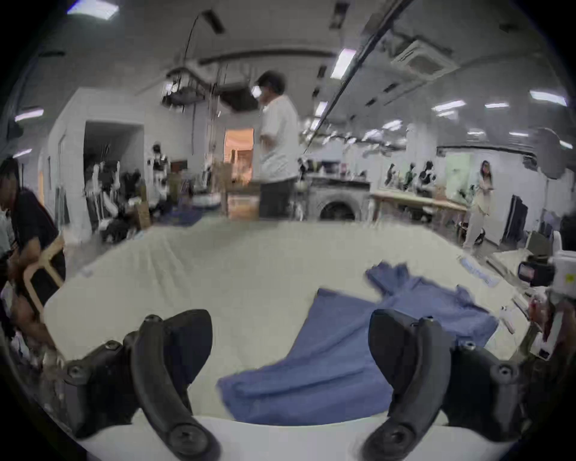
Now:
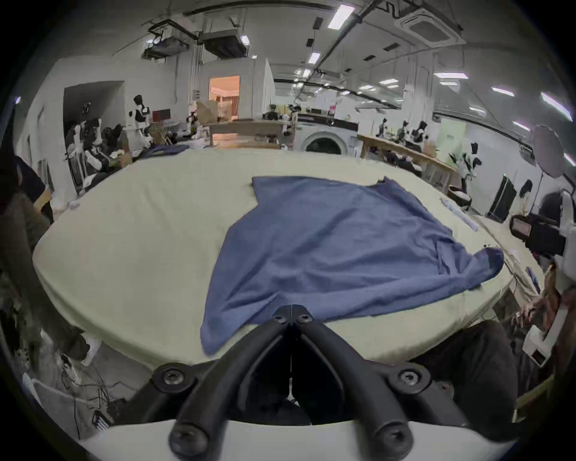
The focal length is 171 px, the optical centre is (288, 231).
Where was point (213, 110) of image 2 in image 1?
[228, 174]
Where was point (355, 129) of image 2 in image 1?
[367, 188]
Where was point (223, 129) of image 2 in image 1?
[238, 193]
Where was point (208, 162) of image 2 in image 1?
[225, 243]
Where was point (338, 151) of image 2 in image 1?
[352, 214]
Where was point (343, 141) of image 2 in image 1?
[356, 202]
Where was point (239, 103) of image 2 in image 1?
[253, 158]
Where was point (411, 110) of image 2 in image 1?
[416, 149]
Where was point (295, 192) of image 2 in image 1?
[317, 299]
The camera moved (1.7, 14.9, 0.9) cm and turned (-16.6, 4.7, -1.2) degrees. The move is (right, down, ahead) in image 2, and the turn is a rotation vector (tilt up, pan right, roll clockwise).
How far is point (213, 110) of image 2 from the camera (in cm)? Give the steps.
Same point in image 1: (228, 174)
Lens distortion: too large to triangulate
Depth by eye ~ 124.2 cm
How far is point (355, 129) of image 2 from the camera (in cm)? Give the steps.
Same point in image 1: (367, 188)
Lens distortion: too large to triangulate
Depth by eye ~ 131.4 cm
